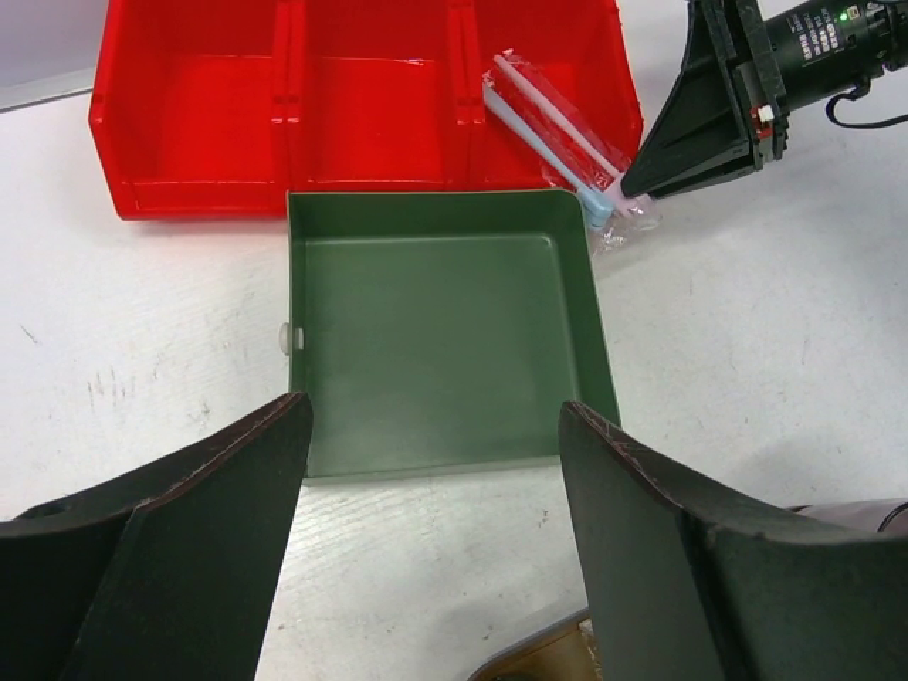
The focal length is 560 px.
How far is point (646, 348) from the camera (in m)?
0.417
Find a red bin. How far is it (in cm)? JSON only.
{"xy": [212, 114], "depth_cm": 43.7}
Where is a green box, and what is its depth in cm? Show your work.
Position in the image: (433, 341)
Opposite edges: (447, 193), (457, 468)
Size in the image = sqrt((457 - 447)^2 + (468 - 193)^2) = 275 px
True size ≈ 18.7 cm
Depth = focal length * true size / size in the image = 560 * 18.7 / 275 = 38.1 cm
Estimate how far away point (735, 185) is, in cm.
47.1
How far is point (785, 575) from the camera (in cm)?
4.7
